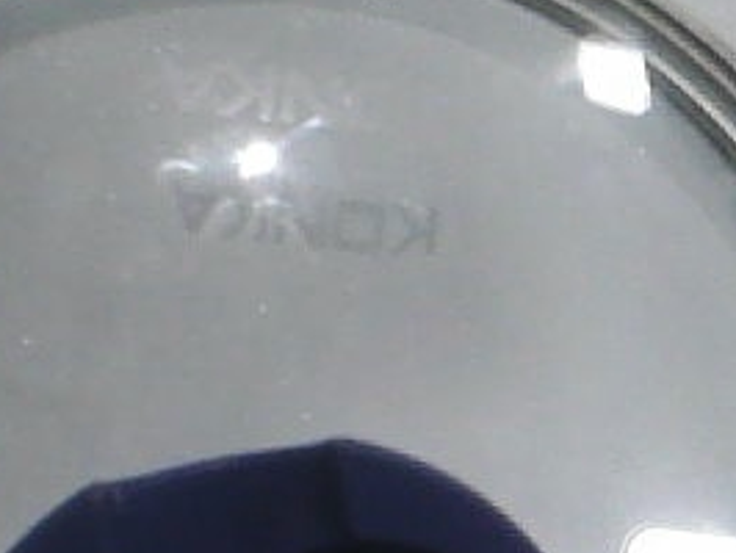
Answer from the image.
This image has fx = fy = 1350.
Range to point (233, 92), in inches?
6.7 in.
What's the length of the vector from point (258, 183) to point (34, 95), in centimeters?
2.9 cm.
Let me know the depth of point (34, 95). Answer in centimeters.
16.7 cm.
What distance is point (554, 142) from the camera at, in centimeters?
17.3 cm.
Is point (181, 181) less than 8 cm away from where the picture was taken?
No.
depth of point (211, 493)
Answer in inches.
4.7 in.
